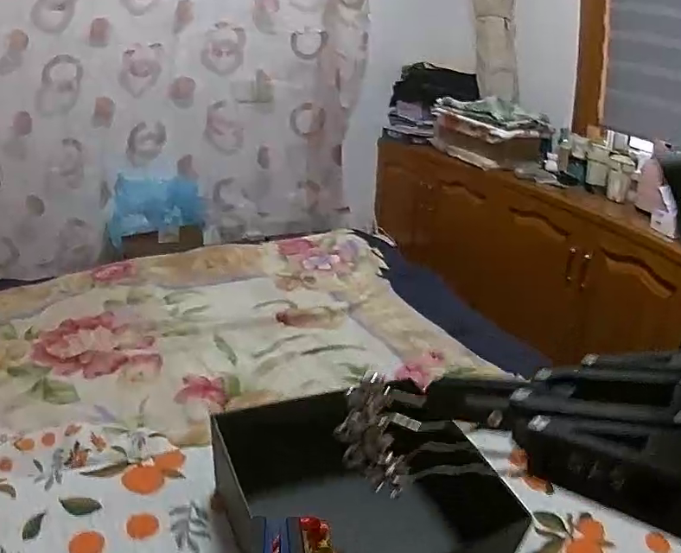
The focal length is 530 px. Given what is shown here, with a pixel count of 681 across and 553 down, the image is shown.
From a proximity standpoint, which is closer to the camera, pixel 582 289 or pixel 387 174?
pixel 582 289

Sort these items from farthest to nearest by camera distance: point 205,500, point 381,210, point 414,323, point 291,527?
point 381,210 → point 414,323 → point 205,500 → point 291,527

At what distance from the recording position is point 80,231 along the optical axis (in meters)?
1.883

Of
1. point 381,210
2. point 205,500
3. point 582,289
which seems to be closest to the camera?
point 205,500

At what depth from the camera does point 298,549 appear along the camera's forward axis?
0.317 feet

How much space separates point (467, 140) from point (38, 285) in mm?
1483

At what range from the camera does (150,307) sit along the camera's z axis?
115.4 centimetres

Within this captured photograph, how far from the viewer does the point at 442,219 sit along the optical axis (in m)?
2.047

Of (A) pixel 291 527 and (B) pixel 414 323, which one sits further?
(B) pixel 414 323

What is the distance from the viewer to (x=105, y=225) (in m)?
1.927

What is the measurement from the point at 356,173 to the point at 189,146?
74.4 cm

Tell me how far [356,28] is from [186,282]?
1.421 metres

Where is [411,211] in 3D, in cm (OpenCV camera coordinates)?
(30.2, -28.2, 224.3)

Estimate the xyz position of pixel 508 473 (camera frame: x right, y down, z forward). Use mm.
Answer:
(117, 128, 331)

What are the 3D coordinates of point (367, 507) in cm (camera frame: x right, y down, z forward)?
(1.8, 13.4, 29.1)

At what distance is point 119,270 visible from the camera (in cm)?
130.1

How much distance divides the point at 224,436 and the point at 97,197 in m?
1.859

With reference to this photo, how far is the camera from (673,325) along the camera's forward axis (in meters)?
1.199

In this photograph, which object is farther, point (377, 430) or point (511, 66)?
point (511, 66)

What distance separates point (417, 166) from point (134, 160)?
1.112 m

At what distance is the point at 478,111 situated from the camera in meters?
1.774

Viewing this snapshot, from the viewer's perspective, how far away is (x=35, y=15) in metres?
1.526

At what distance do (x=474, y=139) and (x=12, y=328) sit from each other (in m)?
1.570
